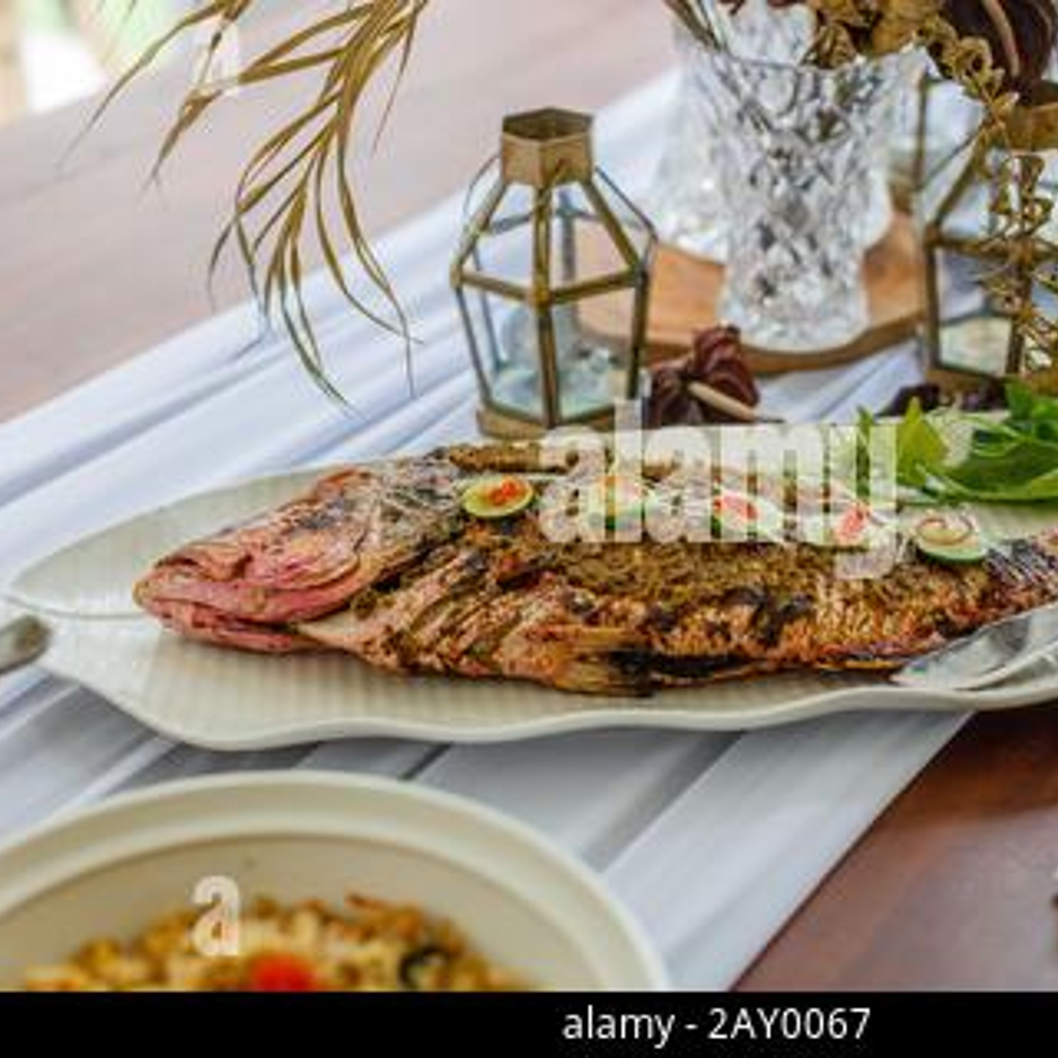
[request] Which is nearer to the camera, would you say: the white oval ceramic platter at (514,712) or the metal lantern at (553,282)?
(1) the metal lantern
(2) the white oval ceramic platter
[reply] 2
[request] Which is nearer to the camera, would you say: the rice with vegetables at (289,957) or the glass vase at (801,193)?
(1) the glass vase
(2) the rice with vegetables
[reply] 2
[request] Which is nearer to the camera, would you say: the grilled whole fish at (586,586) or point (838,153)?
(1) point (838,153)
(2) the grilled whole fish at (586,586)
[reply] 2
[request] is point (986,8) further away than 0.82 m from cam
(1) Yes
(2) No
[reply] 1
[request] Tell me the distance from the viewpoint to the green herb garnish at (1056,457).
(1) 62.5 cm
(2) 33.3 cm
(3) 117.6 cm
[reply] 3
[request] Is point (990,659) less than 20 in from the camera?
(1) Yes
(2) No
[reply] 2
